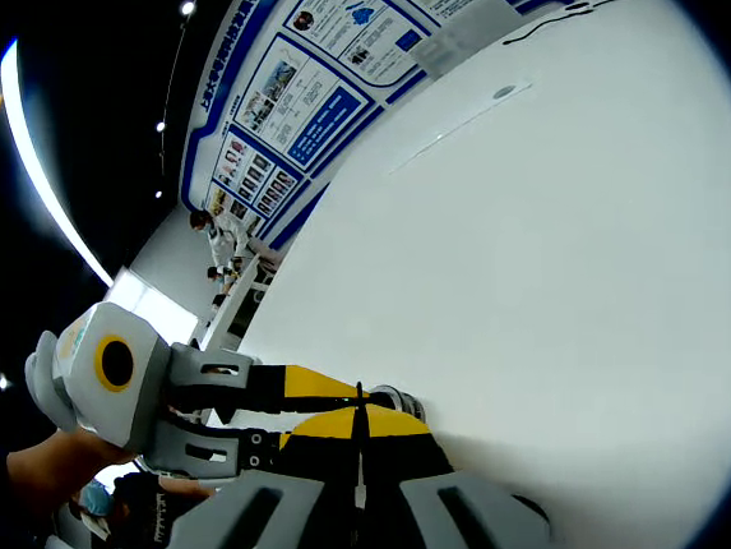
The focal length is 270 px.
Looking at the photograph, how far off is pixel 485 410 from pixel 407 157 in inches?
16.01

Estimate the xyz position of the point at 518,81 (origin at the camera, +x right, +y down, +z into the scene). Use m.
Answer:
(0.220, -0.278, 0.265)

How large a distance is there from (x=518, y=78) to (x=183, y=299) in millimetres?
4555

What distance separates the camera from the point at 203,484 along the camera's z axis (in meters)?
0.089

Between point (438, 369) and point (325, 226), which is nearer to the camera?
point (438, 369)

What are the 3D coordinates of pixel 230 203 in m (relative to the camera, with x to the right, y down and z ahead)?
(-1.944, -1.032, 3.455)

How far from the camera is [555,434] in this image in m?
0.072

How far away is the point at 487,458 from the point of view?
0.087m

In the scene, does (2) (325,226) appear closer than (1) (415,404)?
No

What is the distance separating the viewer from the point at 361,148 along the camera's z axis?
924 mm

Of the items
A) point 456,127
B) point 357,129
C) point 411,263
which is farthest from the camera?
point 357,129

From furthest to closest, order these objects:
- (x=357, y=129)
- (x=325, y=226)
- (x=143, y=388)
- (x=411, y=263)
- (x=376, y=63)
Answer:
(x=357, y=129) → (x=376, y=63) → (x=325, y=226) → (x=411, y=263) → (x=143, y=388)

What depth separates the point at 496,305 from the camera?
0.135 m

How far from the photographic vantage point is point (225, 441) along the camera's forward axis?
105 mm

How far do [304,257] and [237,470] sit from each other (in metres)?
0.501

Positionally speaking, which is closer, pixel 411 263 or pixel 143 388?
pixel 143 388

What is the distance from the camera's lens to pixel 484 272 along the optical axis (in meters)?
0.157

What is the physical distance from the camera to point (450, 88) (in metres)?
0.512

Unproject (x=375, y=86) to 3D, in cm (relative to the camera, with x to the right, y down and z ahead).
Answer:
(8.7, -149.4, 176.4)

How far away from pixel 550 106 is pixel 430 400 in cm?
28.4

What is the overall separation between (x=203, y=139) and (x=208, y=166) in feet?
1.462

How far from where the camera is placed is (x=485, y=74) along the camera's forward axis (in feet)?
1.291

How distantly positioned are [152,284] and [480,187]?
15.176 feet
